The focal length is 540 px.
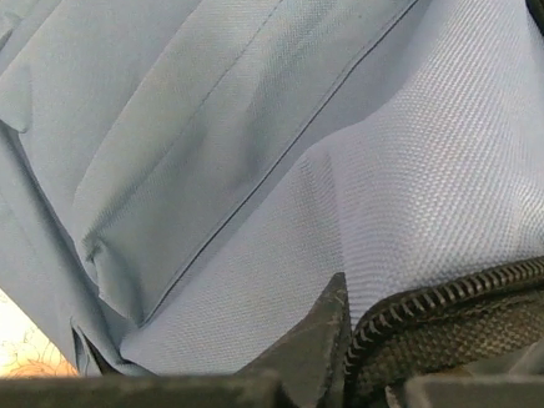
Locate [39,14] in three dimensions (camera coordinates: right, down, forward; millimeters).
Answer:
(-131, -109, 338)

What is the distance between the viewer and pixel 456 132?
12.7cm

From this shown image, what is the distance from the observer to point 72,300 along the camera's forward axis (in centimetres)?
32.2

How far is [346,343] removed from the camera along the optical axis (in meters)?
0.09

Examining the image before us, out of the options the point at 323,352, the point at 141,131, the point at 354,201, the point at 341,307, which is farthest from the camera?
the point at 141,131

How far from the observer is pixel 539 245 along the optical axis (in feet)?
0.38

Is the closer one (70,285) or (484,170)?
(484,170)

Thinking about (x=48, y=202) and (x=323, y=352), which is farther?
(x=48, y=202)

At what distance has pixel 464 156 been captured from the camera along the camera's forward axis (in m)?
0.12

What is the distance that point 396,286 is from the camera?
0.11m

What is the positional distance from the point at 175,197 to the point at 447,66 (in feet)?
0.64

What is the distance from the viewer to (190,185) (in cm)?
30.0

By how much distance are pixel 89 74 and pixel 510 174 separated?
0.26 m

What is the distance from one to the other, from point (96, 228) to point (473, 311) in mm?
254

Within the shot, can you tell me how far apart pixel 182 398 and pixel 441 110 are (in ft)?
0.37

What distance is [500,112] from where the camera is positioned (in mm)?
131

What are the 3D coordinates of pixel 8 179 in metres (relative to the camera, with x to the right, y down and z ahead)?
(-0.154, -0.014, 0.351)

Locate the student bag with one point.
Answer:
[337, 137]
